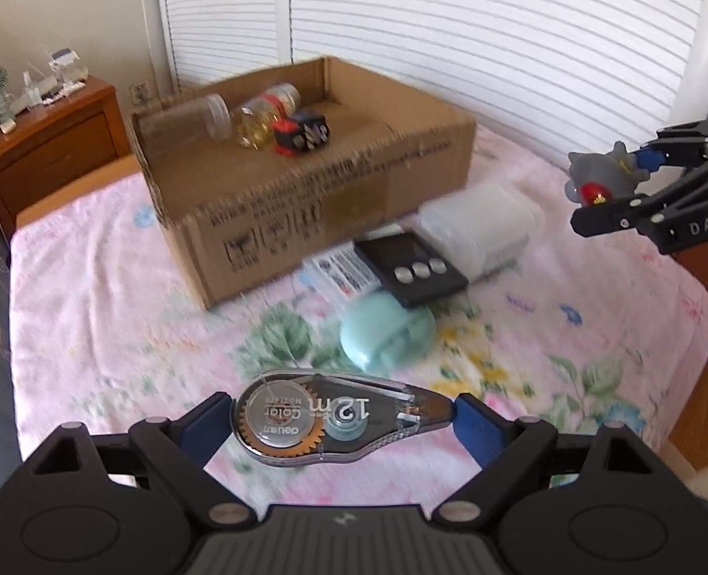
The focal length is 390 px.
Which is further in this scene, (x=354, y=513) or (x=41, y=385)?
(x=41, y=385)

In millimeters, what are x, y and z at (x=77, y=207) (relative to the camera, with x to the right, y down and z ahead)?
(-295, -90, 337)

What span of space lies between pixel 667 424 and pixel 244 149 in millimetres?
445

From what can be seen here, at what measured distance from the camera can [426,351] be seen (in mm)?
234

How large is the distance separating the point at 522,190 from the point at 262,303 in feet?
0.900

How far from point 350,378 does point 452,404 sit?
0.132 ft

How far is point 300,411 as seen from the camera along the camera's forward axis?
5.38 inches

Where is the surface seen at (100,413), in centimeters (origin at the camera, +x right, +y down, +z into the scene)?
(-15.8, 7.7, 19.8)

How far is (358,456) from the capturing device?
13.0 cm

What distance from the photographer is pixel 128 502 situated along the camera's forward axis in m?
0.054

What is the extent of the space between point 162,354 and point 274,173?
19.1cm

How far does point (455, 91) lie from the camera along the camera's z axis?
0.580 m

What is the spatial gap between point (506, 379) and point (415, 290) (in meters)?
0.080

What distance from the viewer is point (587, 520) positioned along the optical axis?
4.9 centimetres

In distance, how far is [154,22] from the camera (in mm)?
1068

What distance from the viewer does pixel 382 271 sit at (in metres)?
0.244

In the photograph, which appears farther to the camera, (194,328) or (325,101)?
(325,101)

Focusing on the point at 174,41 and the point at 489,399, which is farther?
the point at 174,41

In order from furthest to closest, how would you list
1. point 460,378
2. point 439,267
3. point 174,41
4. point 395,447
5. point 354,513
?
point 174,41 → point 439,267 → point 460,378 → point 395,447 → point 354,513

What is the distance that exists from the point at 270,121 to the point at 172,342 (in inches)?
9.45

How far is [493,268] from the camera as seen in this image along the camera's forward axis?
10.74 inches

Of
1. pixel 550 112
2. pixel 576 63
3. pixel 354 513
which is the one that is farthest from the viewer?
pixel 550 112

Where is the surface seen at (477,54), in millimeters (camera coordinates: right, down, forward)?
(193, -365, 510)
